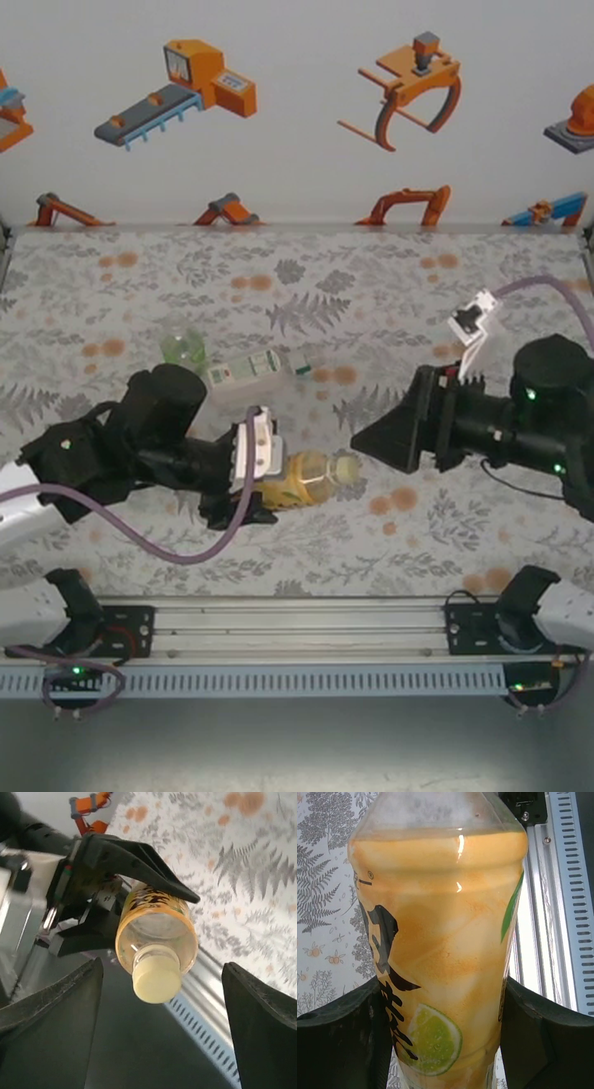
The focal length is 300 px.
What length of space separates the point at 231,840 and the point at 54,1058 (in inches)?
19.87

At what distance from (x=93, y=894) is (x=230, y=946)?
0.292 m

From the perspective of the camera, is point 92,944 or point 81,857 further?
point 92,944

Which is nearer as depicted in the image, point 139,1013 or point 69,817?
point 139,1013

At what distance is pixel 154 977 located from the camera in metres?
0.181

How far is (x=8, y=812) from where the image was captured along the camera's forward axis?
0.238m

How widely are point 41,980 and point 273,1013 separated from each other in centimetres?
92.3

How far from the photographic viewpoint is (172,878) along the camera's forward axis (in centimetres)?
28.8

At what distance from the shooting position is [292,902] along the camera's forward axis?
1.408 feet

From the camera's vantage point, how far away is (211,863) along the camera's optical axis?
537mm

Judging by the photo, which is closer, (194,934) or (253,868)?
(194,934)

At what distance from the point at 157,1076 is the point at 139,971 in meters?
0.458

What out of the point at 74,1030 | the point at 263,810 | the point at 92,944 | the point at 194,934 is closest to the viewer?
the point at 74,1030

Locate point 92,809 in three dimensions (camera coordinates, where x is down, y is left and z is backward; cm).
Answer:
(-35.1, 15.0, -79.8)

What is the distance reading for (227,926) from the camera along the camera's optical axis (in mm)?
502

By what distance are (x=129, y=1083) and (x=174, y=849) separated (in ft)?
1.589

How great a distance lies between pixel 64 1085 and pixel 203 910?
18.57 inches

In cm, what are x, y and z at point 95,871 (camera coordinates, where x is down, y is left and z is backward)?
(-5.8, 4.4, -25.1)

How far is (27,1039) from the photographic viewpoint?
0.232ft

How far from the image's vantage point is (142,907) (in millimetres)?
223

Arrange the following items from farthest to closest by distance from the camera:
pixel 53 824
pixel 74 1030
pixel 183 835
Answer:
pixel 53 824, pixel 183 835, pixel 74 1030

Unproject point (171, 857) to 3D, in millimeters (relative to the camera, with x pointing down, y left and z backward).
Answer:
(-170, -48, -609)

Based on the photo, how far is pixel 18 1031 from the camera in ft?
0.218
